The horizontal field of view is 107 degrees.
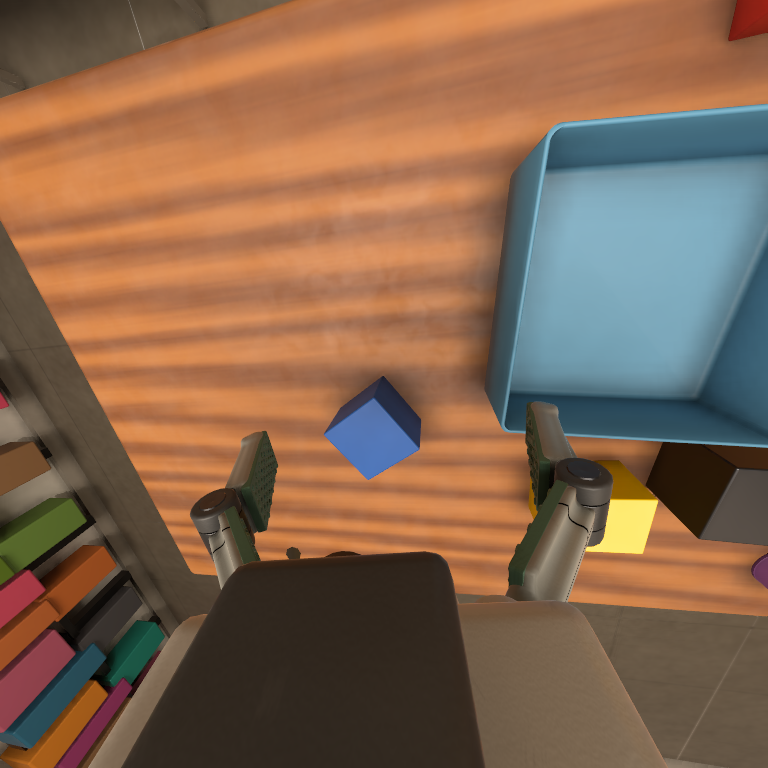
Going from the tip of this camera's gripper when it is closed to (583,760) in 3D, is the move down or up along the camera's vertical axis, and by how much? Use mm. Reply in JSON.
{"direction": "down", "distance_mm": 16}

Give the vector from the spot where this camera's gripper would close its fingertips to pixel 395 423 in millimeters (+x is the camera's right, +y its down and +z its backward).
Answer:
(6, 9, -111)

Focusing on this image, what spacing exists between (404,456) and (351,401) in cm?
8.7

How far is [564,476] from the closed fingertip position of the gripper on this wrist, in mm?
83

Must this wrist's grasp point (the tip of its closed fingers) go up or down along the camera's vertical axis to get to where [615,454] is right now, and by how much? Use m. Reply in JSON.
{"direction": "down", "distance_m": 0.049}

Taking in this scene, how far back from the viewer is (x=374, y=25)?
0.687 ft

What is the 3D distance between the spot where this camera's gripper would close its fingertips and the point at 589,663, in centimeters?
11.8

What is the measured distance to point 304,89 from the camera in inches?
9.05

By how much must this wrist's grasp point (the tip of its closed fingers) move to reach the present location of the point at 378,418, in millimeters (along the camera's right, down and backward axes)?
(-11, 4, -111)

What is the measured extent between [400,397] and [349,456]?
0.276ft

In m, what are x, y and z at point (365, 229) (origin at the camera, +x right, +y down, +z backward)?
(-0.017, -0.144, -0.262)

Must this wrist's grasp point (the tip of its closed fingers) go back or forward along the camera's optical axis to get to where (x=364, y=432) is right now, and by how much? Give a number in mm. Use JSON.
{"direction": "forward", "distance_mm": 120}

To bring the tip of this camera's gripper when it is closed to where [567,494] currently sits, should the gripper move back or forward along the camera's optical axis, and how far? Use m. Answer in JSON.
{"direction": "back", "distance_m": 0.069}

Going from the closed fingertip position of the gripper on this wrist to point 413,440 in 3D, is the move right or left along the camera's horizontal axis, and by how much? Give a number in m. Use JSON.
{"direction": "right", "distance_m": 0.023}

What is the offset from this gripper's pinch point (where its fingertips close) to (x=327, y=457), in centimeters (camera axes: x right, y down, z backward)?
(-8.0, 6.8, -21.4)

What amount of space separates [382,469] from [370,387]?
0.09 m

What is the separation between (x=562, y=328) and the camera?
266mm

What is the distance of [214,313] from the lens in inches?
12.46

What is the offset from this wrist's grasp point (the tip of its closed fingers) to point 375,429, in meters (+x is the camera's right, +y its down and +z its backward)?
(-0.014, 0.015, -0.116)

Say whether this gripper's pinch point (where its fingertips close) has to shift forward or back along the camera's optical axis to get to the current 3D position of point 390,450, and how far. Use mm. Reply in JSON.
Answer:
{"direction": "forward", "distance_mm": 123}
